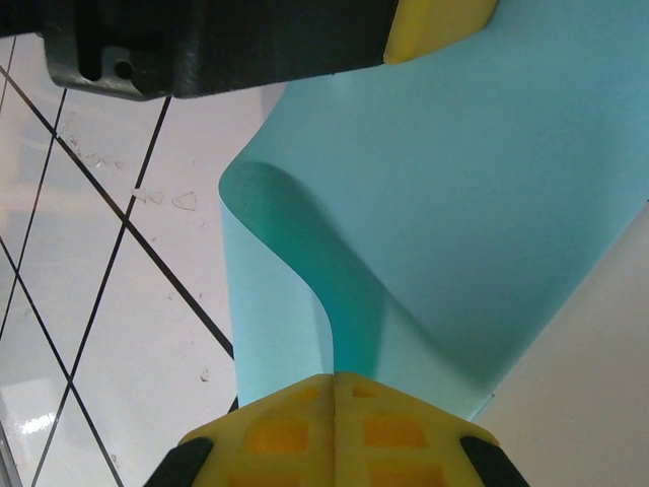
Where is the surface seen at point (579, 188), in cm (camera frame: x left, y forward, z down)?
(-5.1, 7.9, -1.2)

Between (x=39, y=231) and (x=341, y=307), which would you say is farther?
(x=39, y=231)

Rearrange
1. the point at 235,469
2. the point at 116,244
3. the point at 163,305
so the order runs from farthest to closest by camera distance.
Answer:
the point at 116,244
the point at 163,305
the point at 235,469

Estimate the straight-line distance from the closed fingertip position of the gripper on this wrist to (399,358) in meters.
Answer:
0.019

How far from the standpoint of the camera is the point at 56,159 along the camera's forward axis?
230 millimetres

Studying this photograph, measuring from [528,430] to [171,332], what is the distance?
0.421 ft

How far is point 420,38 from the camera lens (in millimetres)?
69

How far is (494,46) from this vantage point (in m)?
0.089

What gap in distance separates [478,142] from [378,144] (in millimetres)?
26

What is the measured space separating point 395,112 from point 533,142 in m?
0.035

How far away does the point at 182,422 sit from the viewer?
0.154 m

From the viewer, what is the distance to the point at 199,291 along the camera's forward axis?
149 millimetres

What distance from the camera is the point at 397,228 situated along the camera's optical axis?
0.102m

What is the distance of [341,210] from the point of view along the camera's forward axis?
112 millimetres

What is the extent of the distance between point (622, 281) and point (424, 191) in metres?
0.044

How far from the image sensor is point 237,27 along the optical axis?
0.204 feet

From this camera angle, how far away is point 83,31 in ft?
0.210

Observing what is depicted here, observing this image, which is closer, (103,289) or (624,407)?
(624,407)

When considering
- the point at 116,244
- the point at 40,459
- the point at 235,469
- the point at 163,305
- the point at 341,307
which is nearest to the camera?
the point at 235,469

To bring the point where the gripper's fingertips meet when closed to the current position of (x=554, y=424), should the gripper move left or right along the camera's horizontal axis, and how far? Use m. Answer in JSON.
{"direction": "right", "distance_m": 0.045}

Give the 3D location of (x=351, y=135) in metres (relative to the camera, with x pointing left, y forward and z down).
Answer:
(-0.008, 0.111, -0.031)

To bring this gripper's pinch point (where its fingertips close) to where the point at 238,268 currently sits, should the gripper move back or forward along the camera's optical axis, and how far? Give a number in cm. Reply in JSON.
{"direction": "forward", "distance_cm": 4.3}

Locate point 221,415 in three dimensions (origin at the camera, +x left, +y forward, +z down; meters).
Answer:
(0.036, 0.141, 0.059)

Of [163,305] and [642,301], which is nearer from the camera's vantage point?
[642,301]

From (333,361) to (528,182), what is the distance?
66mm

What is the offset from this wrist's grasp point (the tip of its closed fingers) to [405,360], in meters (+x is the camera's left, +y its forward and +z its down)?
(-0.018, 0.006, -0.006)

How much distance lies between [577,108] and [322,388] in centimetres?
7.6
